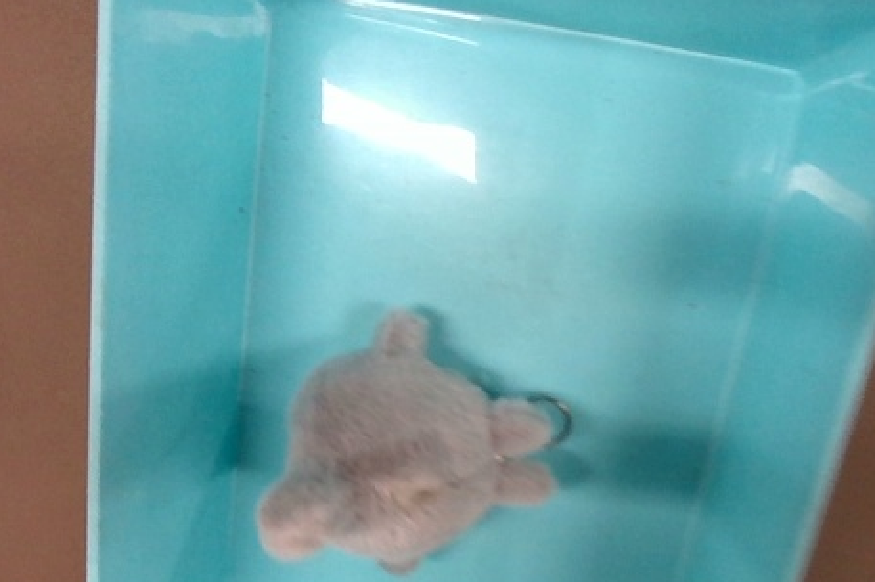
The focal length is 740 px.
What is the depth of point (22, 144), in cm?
32.5
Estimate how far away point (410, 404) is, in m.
0.286
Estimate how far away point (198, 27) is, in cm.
25.5
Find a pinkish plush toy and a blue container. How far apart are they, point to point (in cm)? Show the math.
Pinkish plush toy: at (399, 468), depth: about 28.1 cm
Blue container: at (175, 188), depth: about 26.3 cm
Gap across the image: about 12.8 cm
Depth gap = 28.1 - 26.3 = 1.8 cm
Straight-line distance = sqrt(gap across the image^2 + depth gap^2) = sqrt(12.8^2 + 1.8^2) = 12.9 cm
